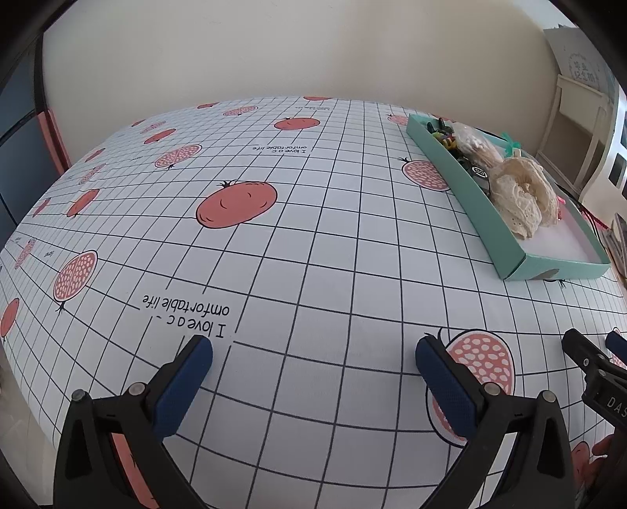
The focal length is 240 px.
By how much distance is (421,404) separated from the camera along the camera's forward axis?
95 millimetres

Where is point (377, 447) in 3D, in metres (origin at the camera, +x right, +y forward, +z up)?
(0.029, 0.084, -0.081)

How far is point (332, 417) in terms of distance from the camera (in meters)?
0.09

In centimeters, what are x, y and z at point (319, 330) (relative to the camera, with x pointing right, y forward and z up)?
(0.4, 12.2, -3.2)

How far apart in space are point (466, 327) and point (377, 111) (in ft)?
1.47

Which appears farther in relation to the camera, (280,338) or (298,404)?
(280,338)

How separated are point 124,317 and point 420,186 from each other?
27.4 cm

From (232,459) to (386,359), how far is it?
0.296 feet

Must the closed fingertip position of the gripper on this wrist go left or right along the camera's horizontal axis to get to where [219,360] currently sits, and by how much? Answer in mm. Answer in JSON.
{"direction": "left", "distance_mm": 47}

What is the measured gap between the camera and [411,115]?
0.29 m

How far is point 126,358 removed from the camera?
106 millimetres

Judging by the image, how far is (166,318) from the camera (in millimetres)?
125

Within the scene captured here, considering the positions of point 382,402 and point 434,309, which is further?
point 434,309

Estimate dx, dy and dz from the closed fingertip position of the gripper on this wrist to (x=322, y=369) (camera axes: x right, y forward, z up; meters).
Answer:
(0.005, -0.021, -0.013)

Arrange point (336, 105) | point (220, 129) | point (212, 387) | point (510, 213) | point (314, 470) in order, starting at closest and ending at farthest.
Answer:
1. point (314, 470)
2. point (212, 387)
3. point (510, 213)
4. point (220, 129)
5. point (336, 105)

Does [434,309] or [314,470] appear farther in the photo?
[434,309]

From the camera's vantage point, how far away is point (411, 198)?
0.646ft

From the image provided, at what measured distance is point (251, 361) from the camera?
0.365 ft

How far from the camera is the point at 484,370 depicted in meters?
0.10

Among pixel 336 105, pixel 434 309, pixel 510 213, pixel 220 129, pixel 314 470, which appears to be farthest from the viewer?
pixel 336 105

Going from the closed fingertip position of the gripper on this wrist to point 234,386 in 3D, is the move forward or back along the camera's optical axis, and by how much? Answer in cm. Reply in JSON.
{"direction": "back", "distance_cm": 2.8}

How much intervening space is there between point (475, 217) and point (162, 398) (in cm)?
23.8

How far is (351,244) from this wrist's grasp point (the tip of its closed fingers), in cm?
6.5

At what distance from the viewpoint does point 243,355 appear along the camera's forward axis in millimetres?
113

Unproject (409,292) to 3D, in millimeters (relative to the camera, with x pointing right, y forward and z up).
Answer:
(58, 136, -14)

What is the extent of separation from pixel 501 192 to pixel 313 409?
23.3 cm

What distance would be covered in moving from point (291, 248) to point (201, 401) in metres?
0.11
